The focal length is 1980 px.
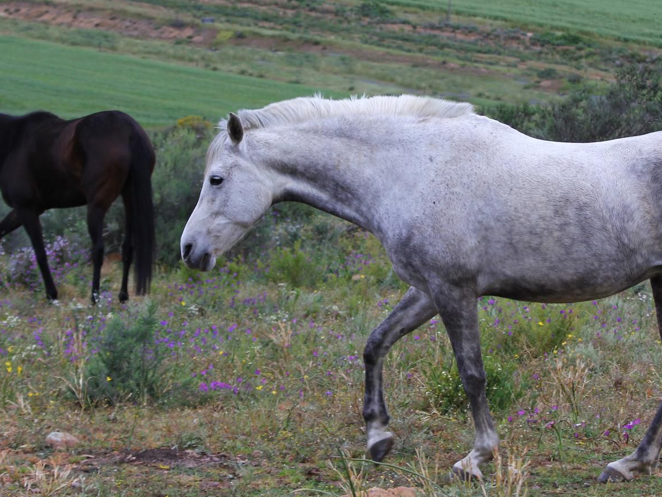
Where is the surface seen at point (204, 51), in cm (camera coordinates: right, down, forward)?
(-451, -702, 7075)

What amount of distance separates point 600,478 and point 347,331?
5741mm

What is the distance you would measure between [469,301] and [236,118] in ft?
5.23

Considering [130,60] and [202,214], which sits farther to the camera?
[130,60]

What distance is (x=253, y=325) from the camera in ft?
50.8

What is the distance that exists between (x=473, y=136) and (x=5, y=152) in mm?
11643

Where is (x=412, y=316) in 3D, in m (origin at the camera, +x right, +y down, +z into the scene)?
(0.44, 0.36, 10.63)

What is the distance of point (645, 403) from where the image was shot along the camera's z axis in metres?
11.9

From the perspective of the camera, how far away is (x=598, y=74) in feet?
205

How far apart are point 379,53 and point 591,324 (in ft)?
187

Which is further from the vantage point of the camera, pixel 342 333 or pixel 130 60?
pixel 130 60

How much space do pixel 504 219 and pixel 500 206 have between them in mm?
67

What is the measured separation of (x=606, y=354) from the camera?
1358 centimetres

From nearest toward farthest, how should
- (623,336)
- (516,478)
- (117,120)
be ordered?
(516,478) < (623,336) < (117,120)

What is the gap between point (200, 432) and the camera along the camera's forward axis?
10952 millimetres

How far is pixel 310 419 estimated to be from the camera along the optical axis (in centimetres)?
1142

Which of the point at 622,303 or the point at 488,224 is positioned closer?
the point at 488,224

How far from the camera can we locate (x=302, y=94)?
5271 centimetres

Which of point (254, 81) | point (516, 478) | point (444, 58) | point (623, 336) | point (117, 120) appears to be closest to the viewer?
point (516, 478)

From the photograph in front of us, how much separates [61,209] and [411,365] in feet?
39.7

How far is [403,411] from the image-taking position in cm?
1172

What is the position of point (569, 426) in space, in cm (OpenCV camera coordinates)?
(133, 100, 1107)

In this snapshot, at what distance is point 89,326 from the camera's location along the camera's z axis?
14.7 meters
